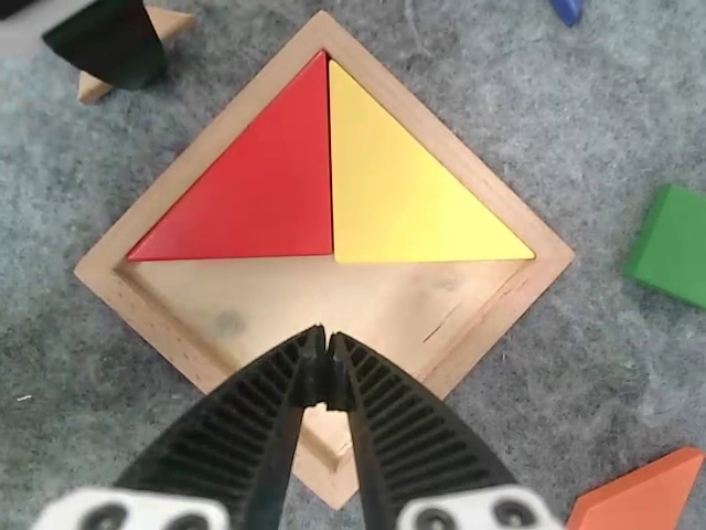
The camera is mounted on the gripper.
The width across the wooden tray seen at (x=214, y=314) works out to 12 cm.
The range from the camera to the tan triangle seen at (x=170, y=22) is 17 cm.
